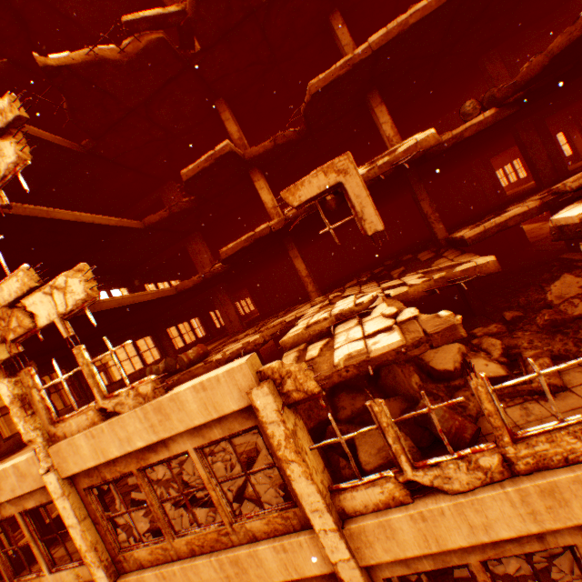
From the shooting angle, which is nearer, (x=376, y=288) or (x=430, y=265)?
(x=376, y=288)

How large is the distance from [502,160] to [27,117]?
2802 cm

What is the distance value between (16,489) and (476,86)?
22357 mm

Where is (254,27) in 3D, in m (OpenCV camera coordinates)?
(-1.16, -8.31, 9.19)

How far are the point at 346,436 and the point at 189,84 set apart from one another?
11.8 meters

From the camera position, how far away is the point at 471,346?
7527mm

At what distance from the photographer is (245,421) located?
4.86 m

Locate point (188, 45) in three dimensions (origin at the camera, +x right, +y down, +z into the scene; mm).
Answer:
(-3252, -7790, 9250)

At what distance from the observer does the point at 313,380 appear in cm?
452

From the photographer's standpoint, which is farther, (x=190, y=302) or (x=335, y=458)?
(x=190, y=302)

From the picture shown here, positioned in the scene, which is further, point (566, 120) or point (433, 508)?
point (566, 120)

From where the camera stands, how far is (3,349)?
5.89 meters

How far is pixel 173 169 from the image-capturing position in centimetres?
1452

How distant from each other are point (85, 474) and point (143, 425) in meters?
2.07

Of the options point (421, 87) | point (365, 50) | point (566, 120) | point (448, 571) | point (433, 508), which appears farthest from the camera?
point (566, 120)

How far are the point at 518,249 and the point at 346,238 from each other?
9.55 m

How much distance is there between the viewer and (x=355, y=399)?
6875mm

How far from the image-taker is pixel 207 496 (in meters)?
6.71

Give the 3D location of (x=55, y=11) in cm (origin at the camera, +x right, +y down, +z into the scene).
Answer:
(-694, -826, 859)

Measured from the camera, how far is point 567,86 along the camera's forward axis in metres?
9.47

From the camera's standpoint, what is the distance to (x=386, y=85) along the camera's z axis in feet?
33.8

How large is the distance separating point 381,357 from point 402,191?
1268cm

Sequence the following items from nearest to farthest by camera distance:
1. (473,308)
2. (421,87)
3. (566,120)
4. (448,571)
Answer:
(448,571), (473,308), (421,87), (566,120)
